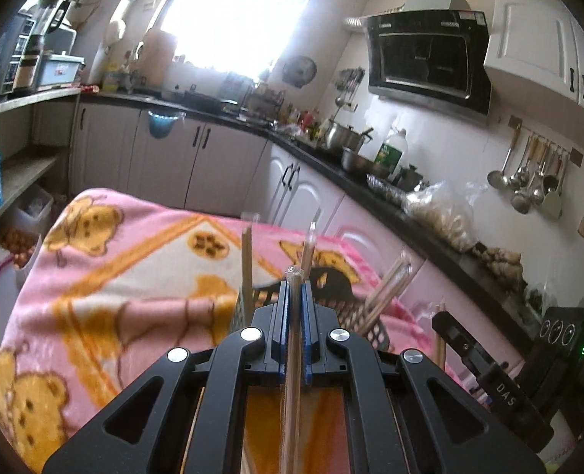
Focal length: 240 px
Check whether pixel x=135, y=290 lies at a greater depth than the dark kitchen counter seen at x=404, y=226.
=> No.
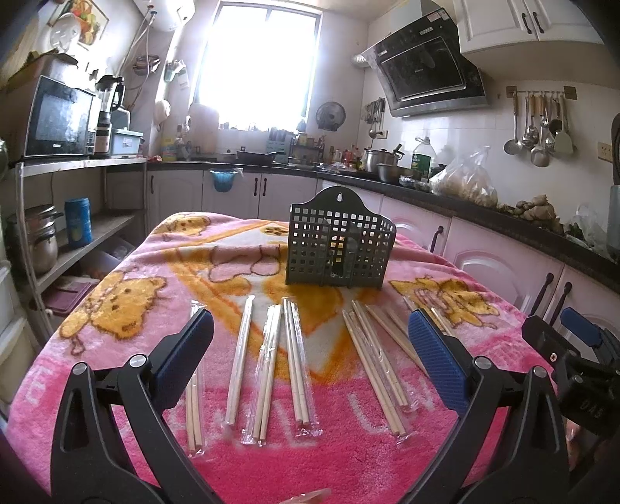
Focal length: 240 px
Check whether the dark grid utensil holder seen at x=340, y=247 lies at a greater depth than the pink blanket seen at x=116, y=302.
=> Yes.
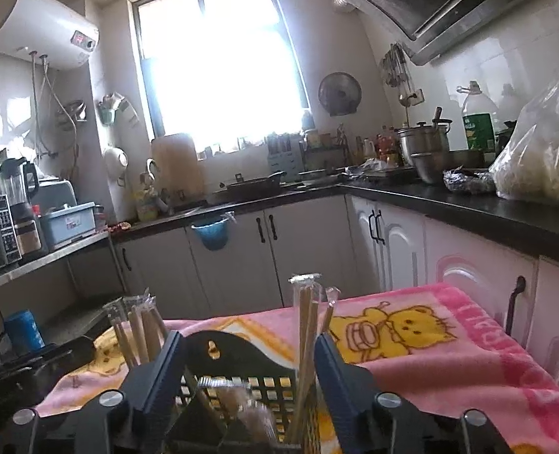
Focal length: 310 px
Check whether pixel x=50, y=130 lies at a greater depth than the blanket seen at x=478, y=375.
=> Yes.
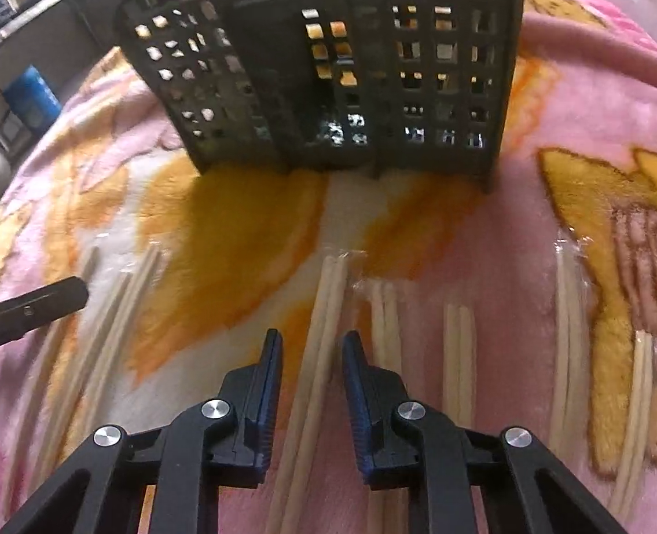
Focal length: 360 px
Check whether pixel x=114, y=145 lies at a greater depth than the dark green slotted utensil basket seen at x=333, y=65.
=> Yes.
